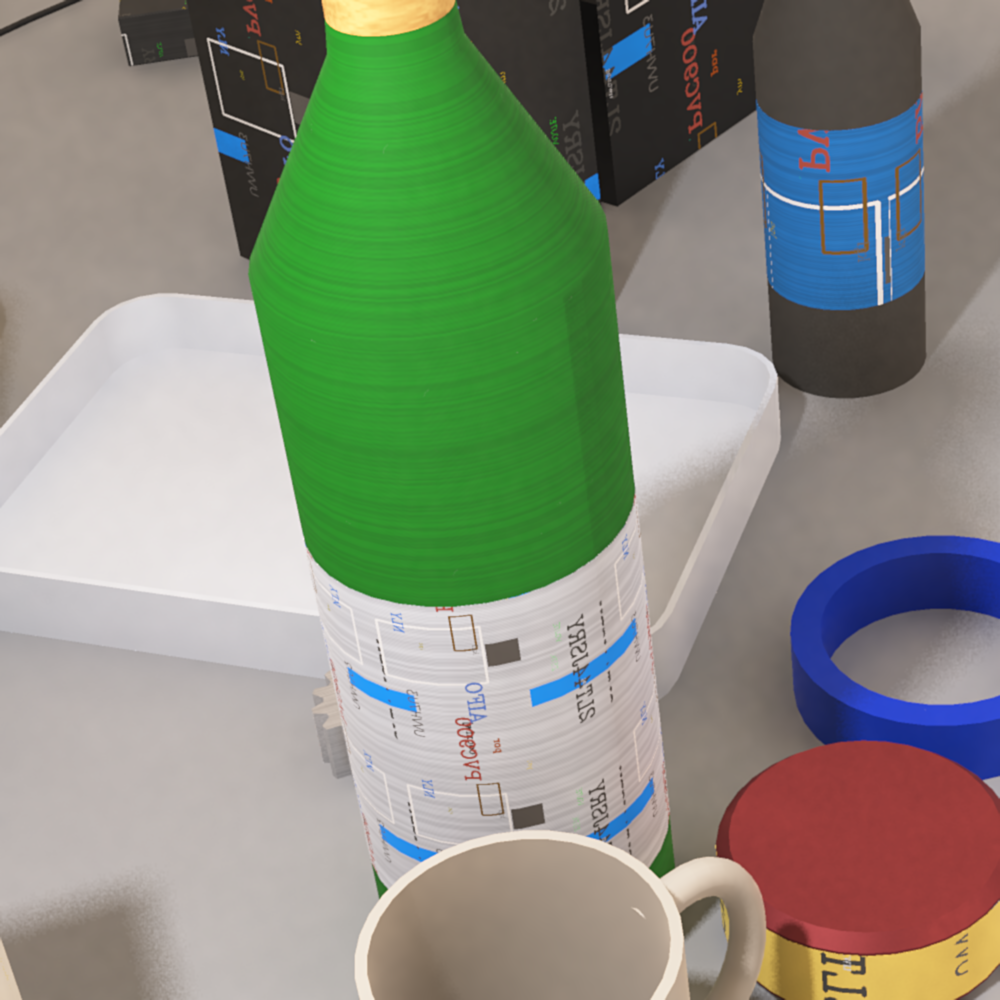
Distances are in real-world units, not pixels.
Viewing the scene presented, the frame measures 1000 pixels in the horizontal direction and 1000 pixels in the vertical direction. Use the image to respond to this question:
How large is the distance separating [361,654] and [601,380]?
9.8 cm

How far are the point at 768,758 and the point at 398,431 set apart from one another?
0.811 feet

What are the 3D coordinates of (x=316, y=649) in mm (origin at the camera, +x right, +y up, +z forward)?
(-62, -51, 809)

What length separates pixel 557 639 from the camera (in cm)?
60.3

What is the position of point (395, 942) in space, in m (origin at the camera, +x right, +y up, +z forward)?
(-0.026, -0.111, 0.600)

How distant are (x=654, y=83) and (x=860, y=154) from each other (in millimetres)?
211

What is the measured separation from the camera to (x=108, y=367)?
98.4 cm

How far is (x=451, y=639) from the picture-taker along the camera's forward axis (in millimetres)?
596

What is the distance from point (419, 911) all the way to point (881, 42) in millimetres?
381

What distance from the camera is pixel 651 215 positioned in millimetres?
1046

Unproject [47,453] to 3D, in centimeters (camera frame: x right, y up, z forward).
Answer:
(-17.9, 1.8, 94.5)

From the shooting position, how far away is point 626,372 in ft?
3.04

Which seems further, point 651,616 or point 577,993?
point 651,616

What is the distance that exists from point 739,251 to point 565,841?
18.09 inches

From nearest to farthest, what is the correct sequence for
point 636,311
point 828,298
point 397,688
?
point 397,688
point 828,298
point 636,311

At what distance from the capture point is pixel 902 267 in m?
0.89

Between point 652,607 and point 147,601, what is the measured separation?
0.17 metres

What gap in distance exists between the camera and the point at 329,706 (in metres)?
0.77

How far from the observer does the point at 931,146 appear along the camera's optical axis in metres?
1.07

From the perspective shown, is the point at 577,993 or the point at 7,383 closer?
the point at 577,993

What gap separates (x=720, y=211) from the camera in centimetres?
104.2

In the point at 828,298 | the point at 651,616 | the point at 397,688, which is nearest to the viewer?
the point at 397,688

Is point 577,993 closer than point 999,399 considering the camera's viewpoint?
Yes
